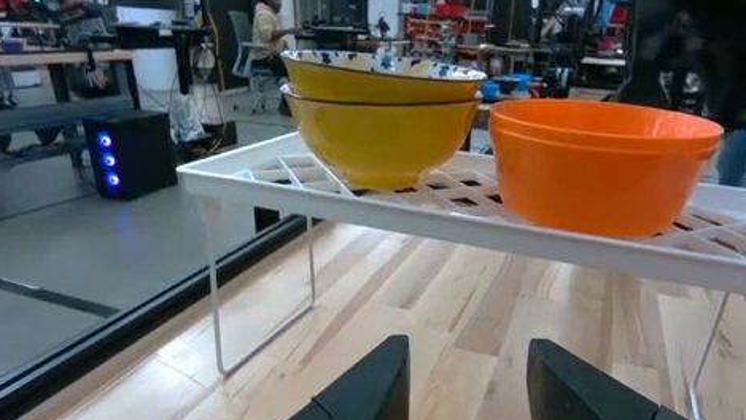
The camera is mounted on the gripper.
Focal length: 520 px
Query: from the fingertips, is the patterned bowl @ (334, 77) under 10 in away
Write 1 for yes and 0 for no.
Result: 1
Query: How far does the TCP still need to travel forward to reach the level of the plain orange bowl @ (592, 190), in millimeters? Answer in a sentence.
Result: The gripper's remaining advance to be level with the plain orange bowl @ (592, 190) is 145 mm.
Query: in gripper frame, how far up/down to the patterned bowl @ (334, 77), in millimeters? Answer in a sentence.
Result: The gripper's vertical error to the patterned bowl @ (334, 77), expressed in its own frame, is 61 mm up.
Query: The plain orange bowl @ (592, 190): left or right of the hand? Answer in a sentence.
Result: Relative to my fingers, the plain orange bowl @ (592, 190) is on my right.
